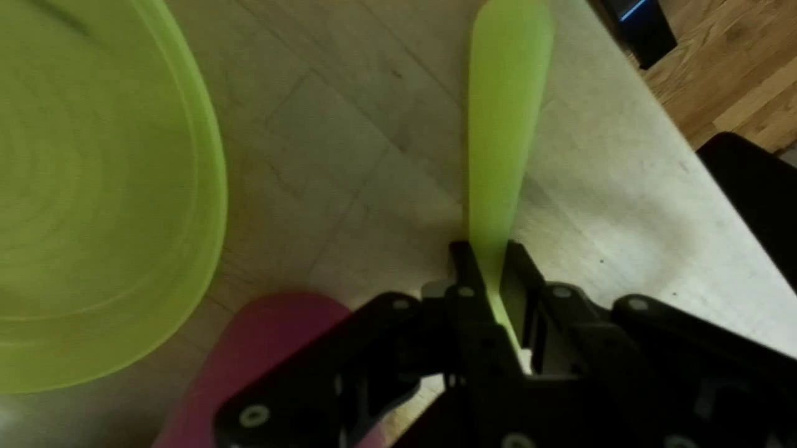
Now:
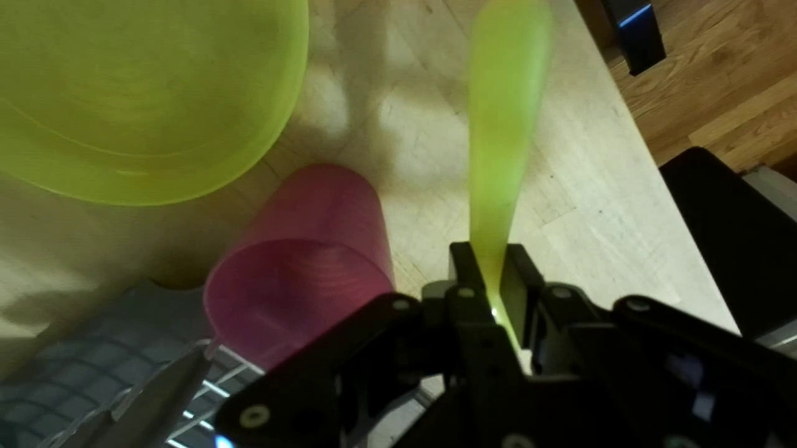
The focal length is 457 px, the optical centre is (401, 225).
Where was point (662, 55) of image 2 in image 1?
[673, 42]
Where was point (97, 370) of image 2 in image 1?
out of view
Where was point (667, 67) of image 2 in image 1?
[678, 54]
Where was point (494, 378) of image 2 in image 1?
on the gripper
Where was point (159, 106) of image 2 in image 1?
[55, 253]
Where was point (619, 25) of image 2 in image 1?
[620, 19]
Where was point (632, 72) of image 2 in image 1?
[643, 66]
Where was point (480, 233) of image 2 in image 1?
moved
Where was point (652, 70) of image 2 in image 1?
[664, 60]
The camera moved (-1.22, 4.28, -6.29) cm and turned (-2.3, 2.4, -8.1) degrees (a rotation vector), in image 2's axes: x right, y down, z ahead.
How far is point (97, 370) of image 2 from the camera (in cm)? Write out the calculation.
Same point in image 1: out of view, so can't triangulate
Estimated depth ≈ 29.1 cm
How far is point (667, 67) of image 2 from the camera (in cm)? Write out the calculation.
Same point in image 1: (678, 54)
Lens distortion: small
Corrected for the turn = (678, 54) rotated by (2.3, -2.4, 8.1) degrees = (678, 77)
Disparity in x = 678 − 667 = 11 px
Pixels from centre = 678 − 401 = 277 px
Depth = (focal length × move right − pixels from centre × move ahead) / disparity = (457 × (-1.22) − 277 × (-6.29)) / 11 = (-557.54 − (-1742.33)) / 11 = 1184.79 / 11 = 107.7 cm
